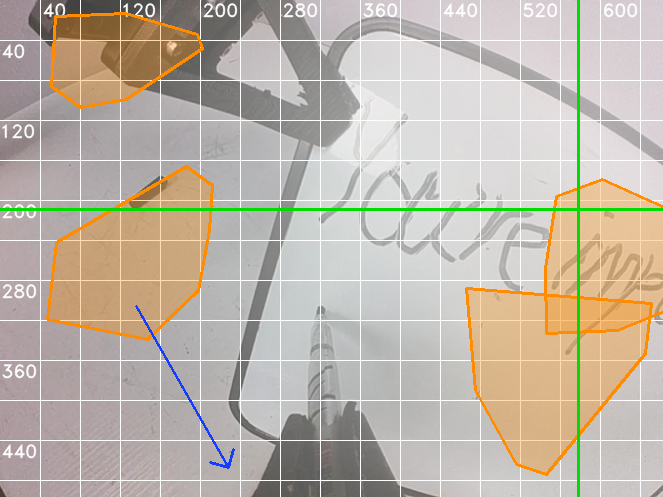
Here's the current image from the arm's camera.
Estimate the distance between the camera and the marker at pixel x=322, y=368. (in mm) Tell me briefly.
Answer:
Maybe 111 millimetres.
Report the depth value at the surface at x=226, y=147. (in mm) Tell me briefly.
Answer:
Approximately 366 millimetres.
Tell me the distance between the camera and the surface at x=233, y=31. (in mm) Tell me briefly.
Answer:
About 116 millimetres from the camera.
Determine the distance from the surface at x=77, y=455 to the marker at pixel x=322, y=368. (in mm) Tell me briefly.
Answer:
194 millimetres or so.
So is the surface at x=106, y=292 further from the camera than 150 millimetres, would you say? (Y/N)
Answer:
Y
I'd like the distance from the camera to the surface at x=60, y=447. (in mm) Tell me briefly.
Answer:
Maybe 165 millimetres.
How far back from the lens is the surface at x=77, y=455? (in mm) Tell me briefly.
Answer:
About 166 millimetres from the camera.
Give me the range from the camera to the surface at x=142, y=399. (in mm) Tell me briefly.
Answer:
About 200 millimetres from the camera.
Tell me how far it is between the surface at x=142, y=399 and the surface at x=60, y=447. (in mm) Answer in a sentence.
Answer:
It's about 72 millimetres.
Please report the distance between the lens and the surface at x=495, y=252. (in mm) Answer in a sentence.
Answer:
The depth is 123 millimetres.
